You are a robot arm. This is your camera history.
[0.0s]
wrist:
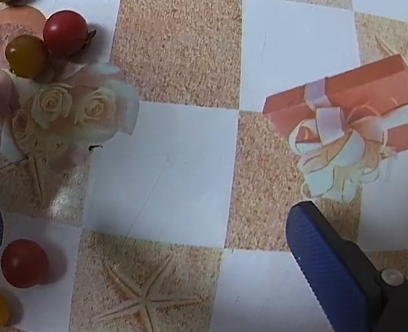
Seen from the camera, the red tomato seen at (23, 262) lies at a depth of 132 millimetres.
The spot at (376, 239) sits 151 millimetres from the camera.
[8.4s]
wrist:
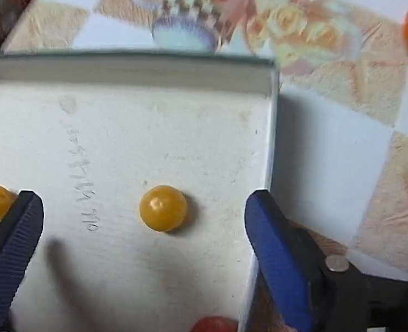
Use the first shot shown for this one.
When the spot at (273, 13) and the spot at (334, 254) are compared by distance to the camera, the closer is the spot at (334, 254).
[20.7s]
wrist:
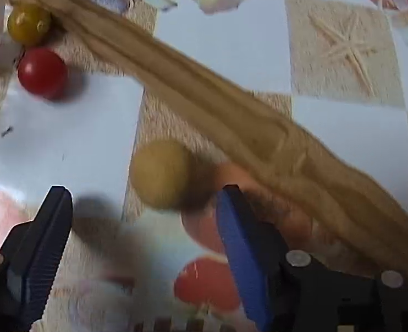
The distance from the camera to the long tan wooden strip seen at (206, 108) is 131 millimetres.
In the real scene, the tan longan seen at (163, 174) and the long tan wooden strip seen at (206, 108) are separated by 35 millimetres, point to point.
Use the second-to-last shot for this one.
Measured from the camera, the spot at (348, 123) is 162 millimetres away.
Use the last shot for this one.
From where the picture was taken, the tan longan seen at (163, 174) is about 111 millimetres away.
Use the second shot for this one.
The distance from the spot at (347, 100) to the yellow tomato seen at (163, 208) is 107 millimetres.
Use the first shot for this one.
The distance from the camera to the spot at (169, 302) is 147 millimetres.
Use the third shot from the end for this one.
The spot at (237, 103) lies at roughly 156 millimetres from the camera.
